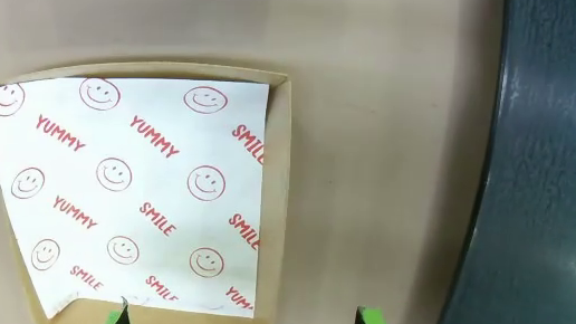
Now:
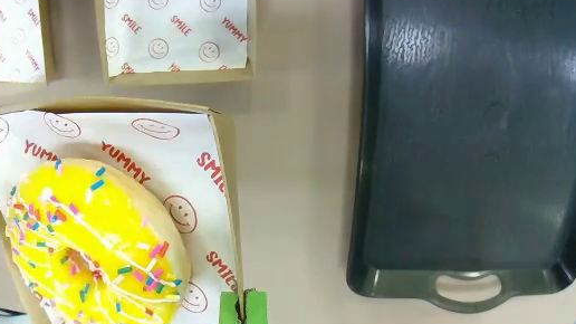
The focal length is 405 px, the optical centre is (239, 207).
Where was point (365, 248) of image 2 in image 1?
[446, 321]
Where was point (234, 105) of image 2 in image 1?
[229, 24]
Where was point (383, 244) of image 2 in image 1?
[475, 313]
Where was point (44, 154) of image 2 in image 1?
moved
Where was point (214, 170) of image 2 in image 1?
moved
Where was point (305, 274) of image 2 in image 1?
out of view
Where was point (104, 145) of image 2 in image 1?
moved
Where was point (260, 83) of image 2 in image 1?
out of view
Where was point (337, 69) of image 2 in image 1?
out of view
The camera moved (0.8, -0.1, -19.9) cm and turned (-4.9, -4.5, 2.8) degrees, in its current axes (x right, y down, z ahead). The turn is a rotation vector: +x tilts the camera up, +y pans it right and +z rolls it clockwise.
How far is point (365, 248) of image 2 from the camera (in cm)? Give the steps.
Same point in image 1: (446, 321)
Lens distortion: too large to triangulate
Estimated depth ~ 39.6 cm
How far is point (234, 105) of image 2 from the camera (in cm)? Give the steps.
Same point in image 1: (229, 24)
Lens distortion: too large to triangulate
Estimated depth ~ 35.0 cm
